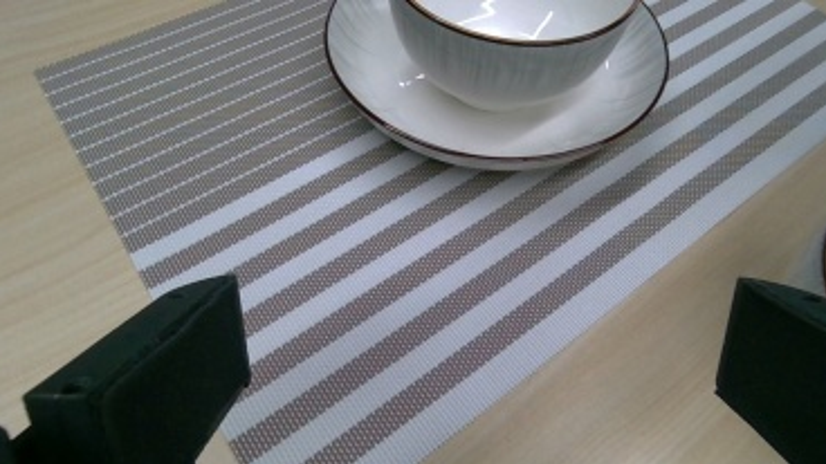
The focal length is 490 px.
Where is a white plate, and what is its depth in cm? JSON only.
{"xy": [537, 137], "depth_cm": 25.5}
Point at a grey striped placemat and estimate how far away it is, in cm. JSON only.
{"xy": [429, 272], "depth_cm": 22.3}
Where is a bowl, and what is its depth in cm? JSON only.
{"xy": [506, 52], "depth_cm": 19.3}
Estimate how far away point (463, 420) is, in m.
0.192
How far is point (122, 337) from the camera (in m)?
0.068
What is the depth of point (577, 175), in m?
0.253
